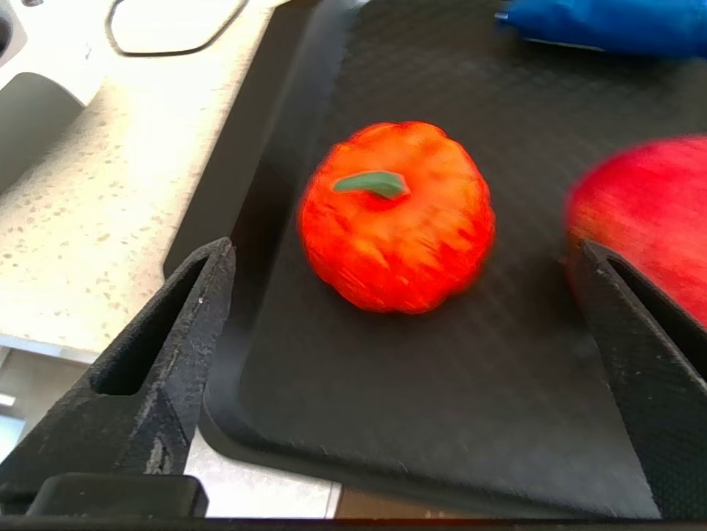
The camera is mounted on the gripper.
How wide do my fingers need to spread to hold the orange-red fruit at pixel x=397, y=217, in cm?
7.9 cm
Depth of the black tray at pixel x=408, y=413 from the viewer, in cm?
20.6 cm
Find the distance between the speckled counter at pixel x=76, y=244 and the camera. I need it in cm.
26.5 cm
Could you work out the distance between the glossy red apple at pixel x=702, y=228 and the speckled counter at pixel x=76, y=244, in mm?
293 mm
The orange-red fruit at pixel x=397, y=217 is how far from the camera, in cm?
18.0 cm
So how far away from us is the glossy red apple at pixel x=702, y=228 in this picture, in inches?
6.0 in
